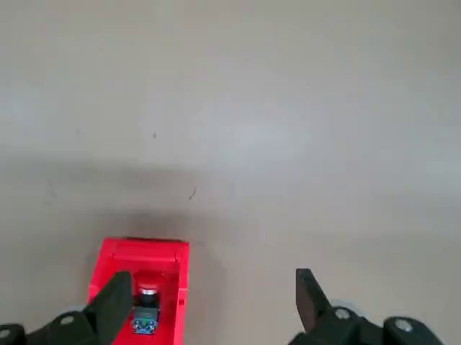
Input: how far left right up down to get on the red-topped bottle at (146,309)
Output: Left by 113 millimetres / down by 166 millimetres
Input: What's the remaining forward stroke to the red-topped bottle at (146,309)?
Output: 221 millimetres
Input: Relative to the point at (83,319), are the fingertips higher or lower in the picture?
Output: Higher
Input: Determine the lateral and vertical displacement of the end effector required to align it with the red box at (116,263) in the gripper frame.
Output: Left by 144 millimetres / down by 88 millimetres
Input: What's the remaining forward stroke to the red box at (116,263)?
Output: 202 millimetres
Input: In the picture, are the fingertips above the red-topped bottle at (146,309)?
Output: Yes
